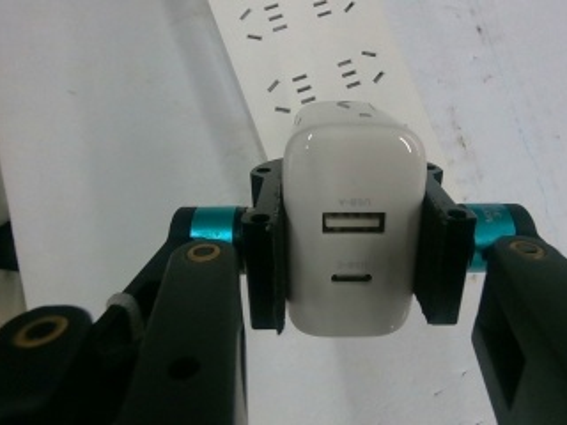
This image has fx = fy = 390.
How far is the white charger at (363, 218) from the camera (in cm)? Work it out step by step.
True size ~ 3.3 cm
Edges: (287, 218), (420, 218)
Apparent size = 420 - 287 = 133 px
Depth = focal length * true size / apparent size = 390 * 3.3 / 133 = 9.7 cm
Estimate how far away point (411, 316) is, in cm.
22.0
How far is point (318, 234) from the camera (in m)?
0.096
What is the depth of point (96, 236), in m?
0.213
